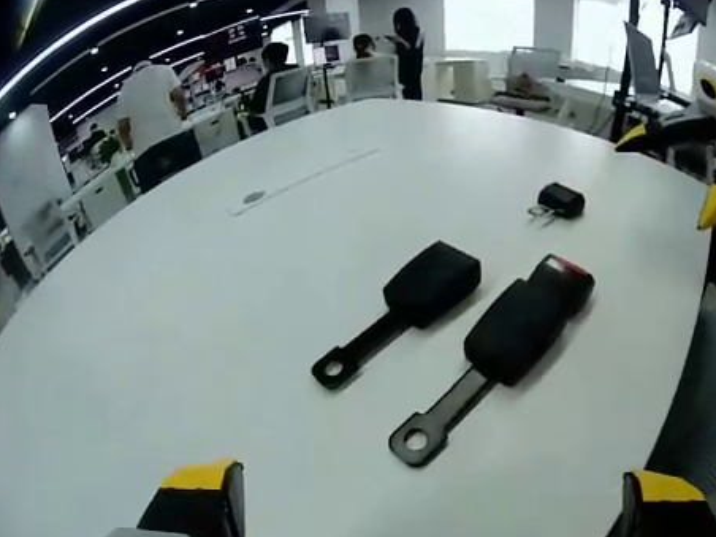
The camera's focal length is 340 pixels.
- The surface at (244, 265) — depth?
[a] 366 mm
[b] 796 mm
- a
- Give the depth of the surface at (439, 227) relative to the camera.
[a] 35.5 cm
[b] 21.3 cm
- a
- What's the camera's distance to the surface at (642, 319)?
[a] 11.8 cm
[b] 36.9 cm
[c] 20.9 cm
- c
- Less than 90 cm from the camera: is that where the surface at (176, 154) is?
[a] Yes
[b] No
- b
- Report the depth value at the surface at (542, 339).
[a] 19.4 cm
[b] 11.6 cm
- a
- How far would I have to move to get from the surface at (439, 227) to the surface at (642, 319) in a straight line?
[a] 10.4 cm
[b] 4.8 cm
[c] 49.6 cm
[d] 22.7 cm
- d
